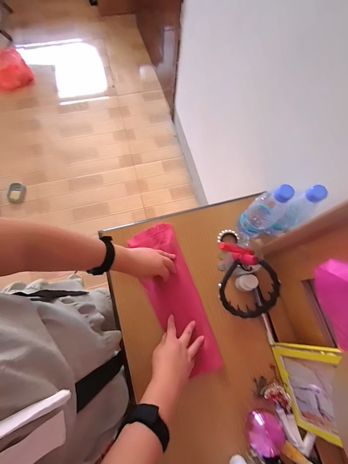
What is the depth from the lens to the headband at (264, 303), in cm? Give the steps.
Edges: (218, 288), (280, 288)
Physical size across the view ≈ 14.0 cm
Size in the image = 280 - 218 = 62 px
Focal length ≈ 230 px
Distance = focal length × physical size / size in the image = 230 × 14.0 / 62 = 51.9 cm
